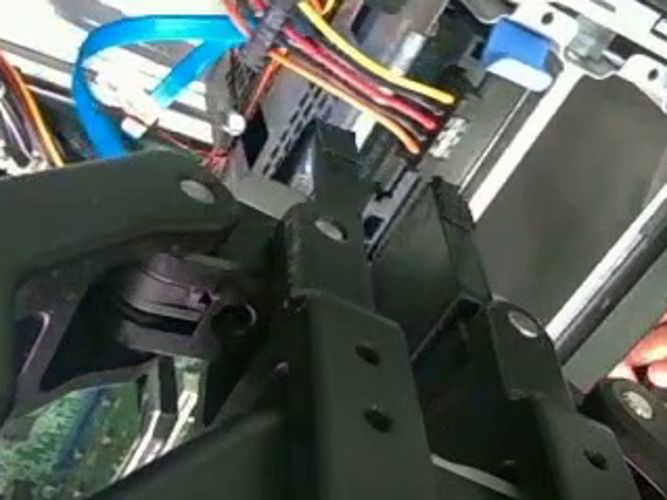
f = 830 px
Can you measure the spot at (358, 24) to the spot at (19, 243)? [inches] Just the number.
6.7
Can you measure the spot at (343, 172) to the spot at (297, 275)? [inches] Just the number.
1.4
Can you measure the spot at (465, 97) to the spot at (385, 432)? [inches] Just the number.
5.1
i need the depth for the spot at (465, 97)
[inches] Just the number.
7.7
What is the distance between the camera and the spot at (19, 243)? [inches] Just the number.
3.3
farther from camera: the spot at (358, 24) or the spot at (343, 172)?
spot at (358, 24)
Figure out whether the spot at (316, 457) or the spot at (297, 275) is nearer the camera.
spot at (316, 457)
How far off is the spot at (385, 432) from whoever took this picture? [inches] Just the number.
3.2
